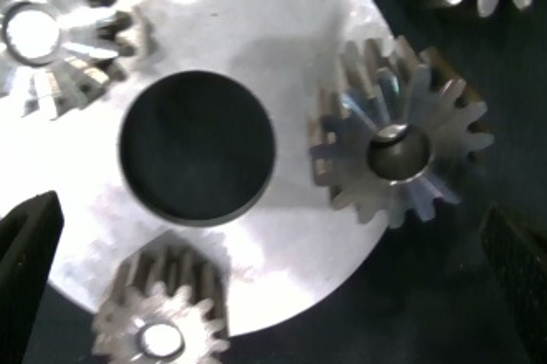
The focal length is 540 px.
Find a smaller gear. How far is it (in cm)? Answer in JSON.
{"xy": [395, 133], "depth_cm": 12.7}
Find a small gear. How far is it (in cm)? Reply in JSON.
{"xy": [42, 23], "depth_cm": 13.1}
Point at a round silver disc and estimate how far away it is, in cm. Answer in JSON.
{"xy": [252, 9], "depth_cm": 15.6}
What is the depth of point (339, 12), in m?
0.157
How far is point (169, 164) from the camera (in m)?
0.179
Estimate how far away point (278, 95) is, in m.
0.165
